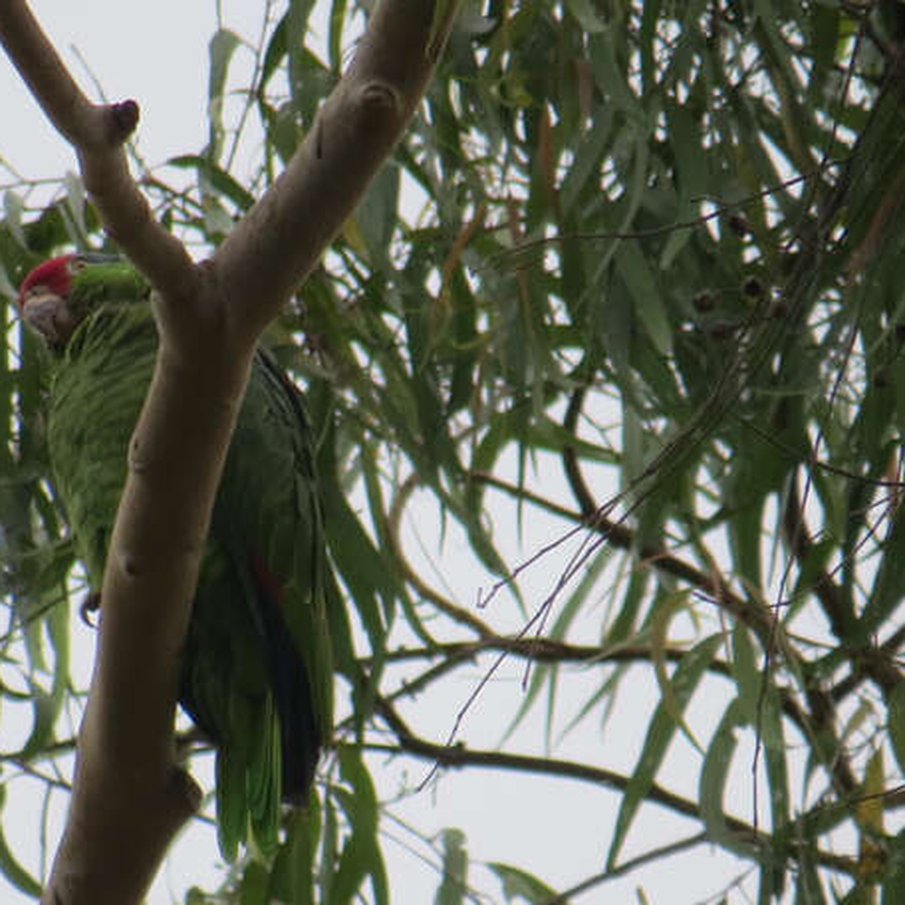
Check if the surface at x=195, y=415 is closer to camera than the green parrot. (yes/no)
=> yes
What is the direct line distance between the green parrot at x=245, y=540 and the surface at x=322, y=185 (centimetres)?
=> 32.0 cm
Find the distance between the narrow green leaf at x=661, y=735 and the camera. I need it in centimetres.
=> 132.6 cm
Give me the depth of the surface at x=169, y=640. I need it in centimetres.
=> 104.9 cm
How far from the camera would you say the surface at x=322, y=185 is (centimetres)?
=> 96.3 cm
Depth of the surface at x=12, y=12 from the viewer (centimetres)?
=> 90.9 cm
